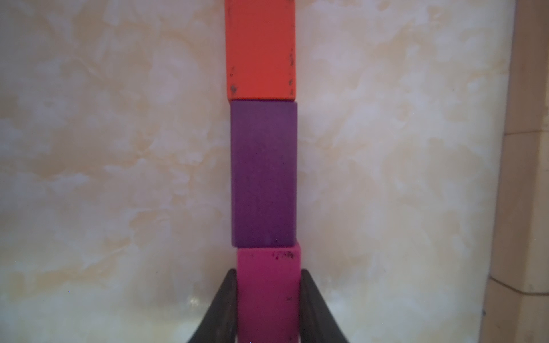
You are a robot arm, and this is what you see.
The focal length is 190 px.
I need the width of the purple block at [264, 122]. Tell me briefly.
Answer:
I'd estimate 28 mm.
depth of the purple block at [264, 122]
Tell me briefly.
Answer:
Around 81 mm.
